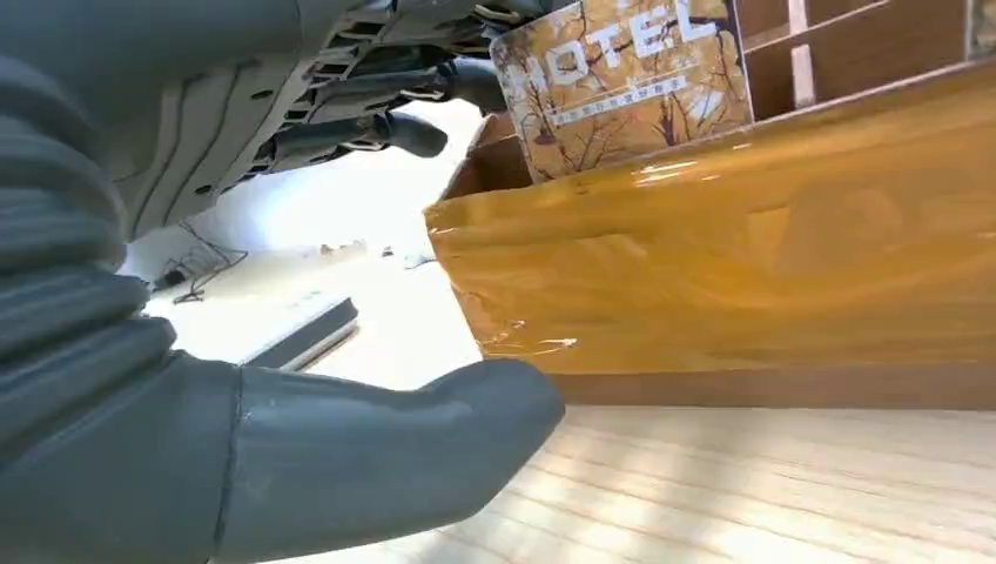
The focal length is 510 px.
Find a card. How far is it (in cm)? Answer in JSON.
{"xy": [621, 73], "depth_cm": 11.0}
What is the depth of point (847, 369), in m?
0.115
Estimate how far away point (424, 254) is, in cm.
40.7
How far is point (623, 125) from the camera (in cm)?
11.6
